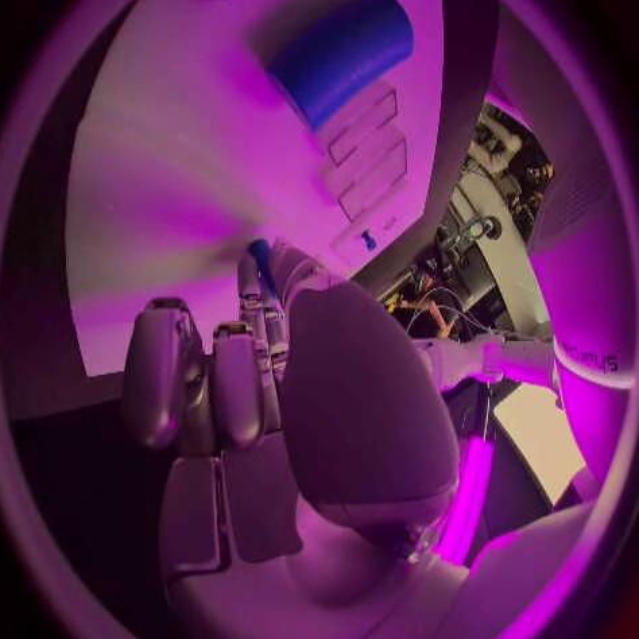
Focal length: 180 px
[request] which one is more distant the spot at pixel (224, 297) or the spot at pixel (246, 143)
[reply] spot at pixel (224, 297)
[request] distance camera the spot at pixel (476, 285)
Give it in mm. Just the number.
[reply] 1092
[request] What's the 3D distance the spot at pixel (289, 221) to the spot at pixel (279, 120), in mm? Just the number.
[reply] 70
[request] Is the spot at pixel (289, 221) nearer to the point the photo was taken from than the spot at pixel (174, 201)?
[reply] No.
